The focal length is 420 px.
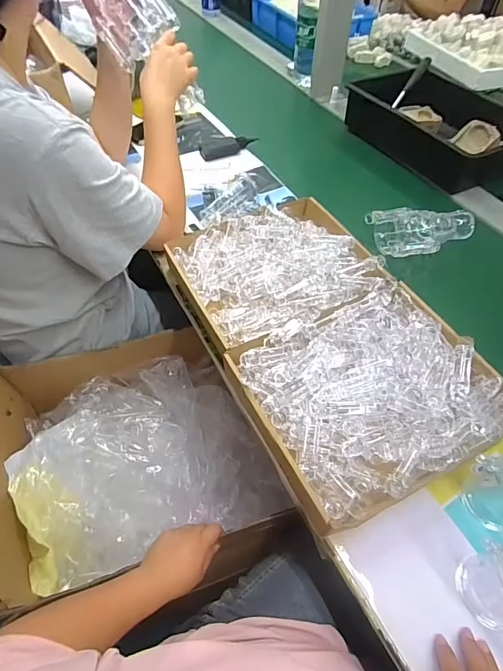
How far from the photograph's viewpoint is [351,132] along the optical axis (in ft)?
3.743

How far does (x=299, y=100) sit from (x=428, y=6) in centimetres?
92.4

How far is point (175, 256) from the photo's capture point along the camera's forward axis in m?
0.745

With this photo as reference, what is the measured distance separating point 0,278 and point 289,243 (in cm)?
47.7

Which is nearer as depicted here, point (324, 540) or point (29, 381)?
point (324, 540)

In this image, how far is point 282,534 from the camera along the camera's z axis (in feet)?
2.259

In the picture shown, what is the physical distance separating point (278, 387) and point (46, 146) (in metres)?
0.436

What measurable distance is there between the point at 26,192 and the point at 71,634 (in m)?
0.550

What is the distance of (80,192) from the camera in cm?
60.3

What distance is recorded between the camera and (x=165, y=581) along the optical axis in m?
0.497

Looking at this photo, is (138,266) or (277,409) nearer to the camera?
(277,409)

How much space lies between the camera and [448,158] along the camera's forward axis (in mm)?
931

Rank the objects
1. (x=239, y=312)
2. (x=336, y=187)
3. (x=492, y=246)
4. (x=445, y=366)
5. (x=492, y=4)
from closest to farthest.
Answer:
(x=445, y=366) < (x=239, y=312) < (x=492, y=246) < (x=336, y=187) < (x=492, y=4)

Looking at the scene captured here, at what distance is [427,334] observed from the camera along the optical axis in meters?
0.581

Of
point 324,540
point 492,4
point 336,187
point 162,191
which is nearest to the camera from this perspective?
point 324,540

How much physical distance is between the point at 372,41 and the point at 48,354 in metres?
1.399

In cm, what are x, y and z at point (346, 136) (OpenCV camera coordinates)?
(24.7, -51.7, 116.1)

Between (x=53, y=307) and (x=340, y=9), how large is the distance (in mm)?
999

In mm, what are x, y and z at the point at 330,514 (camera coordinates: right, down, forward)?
(89, 205, 457)

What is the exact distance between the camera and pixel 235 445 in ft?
2.703

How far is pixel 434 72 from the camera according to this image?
115.1cm

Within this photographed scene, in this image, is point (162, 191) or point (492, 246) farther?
point (492, 246)

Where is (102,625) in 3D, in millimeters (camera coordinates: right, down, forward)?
(-162, 316, 420)
